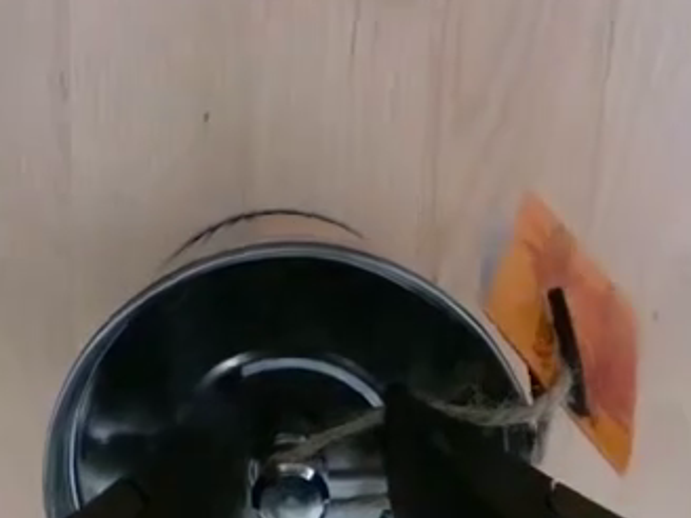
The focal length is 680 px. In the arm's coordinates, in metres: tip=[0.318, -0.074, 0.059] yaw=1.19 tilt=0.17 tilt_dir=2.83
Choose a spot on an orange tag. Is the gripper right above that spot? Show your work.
Orange tag: at (569, 335)
Going straight down, the gripper lands at: (293, 333)
Offset right in the image ≈ 0.072 m
Offset up in the image ≈ 0.000 m
Image right, in the arm's axes = (cos(yaw), sin(yaw)) = (cos(1.19), sin(1.19)) = (0.372, 0.928)
Image up, in the arm's axes = (-sin(yaw), cos(yaw)) = (-0.928, 0.372)
Move = offset right × image right + offset up × image up = 0.072 × (0.372, 0.928) + 0.000 × (-0.928, 0.372) = (0.027, 0.067) m
New position = tip + move = (0.318, -0.074) + (0.027, 0.067) = (0.345, -0.007) m
Distance to move = √(0.027² + 0.067²) = 0.072 m
Lined up (within 0.02 m)? 0.072 ≥ 0.02, so no
